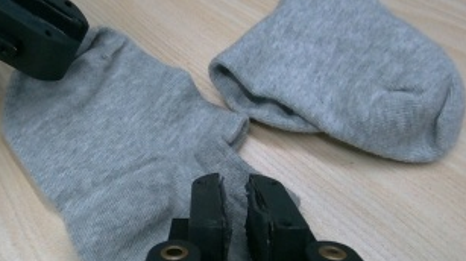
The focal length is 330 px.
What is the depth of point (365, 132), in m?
0.12
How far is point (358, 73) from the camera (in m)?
0.13
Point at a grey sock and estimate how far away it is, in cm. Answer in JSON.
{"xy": [333, 70], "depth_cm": 13.7}
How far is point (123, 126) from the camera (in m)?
0.13
